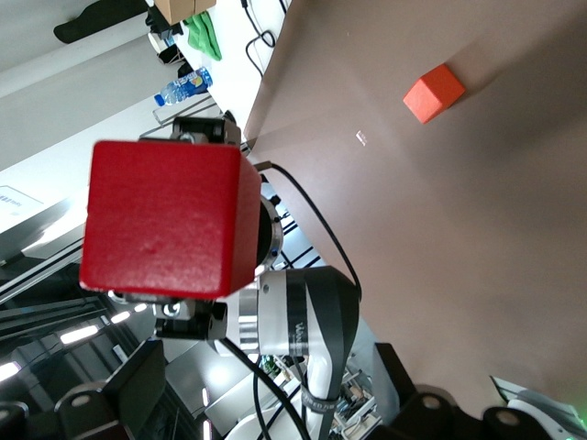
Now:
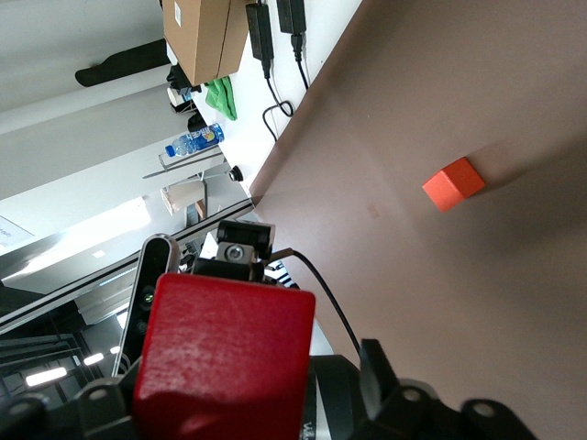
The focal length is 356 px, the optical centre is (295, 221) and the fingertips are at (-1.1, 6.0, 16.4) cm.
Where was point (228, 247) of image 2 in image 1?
[180, 136]
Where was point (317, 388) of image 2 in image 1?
[307, 294]
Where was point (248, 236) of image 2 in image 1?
[202, 129]
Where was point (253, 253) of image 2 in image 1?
[206, 141]
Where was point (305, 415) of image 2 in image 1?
[293, 314]
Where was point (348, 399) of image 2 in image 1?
[333, 299]
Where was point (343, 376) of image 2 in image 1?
[331, 281]
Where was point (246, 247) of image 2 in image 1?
[197, 135]
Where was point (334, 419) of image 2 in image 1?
[324, 320]
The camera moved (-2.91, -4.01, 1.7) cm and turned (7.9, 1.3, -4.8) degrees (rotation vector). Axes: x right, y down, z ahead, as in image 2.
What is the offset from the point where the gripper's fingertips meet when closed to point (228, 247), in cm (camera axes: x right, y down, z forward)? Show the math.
In image 1: (180, 136)
Lens distortion: small
With the camera's turn undone = (180, 136) rotated by (-7.9, -1.3, 4.8) degrees = (179, 177)
Disparity in y = 177 - 247 = -70 px
Pixels from centre = 177 - 221 = -44 px
Depth = (focal length * move down - pixels from centre * move ahead) / disparity = (356 * (-4.01) - (-44) * 1.7) / (-70) = (-1427.56 - (-74.8)) / (-70) = -1352.76 / (-70) = 19.3 cm
Right of the camera = (x - centre x) * depth / focal length = (228 - 295) * 19.3 / 356 = -3.6 cm
Down from the camera = (y - centre y) * depth / focal length = (247 - 221) * 19.3 / 356 = 1.4 cm
Offset = (right, down, depth) - fingertips = (-3.6, 1.4, 19.3) - (-1.1, 6.0, 16.4) = (-2.5, -4.6, 2.9) cm
Between the fingers? no
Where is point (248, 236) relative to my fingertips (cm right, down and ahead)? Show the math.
In image 1: (202, 129)
Lens distortion: small
With the camera's turn undone = (202, 129) rotated by (-7.9, -1.3, 4.8) degrees = (202, 172)
Disparity in y = 172 - 236 = -64 px
Pixels from centre = 172 - 221 = -49 px
Depth = (focal length * move down - pixels from centre * move ahead) / disparity = (356 * (-4.01) - (-49) * 1.7) / (-64) = (-1427.56 - (-83.3)) / (-64) = -1344.26 / (-64) = 21.0 cm
Right of the camera = (x - centre x) * depth / focal length = (248 - 295) * 21.0 / 356 = -2.8 cm
Down from the camera = (y - centre y) * depth / focal length = (236 - 221) * 21.0 / 356 = 0.9 cm
Offset = (right, down, depth) - fingertips = (-2.8, 0.9, 21.0) - (-1.1, 6.0, 16.4) = (-1.7, -5.1, 4.6) cm
Between the fingers? no
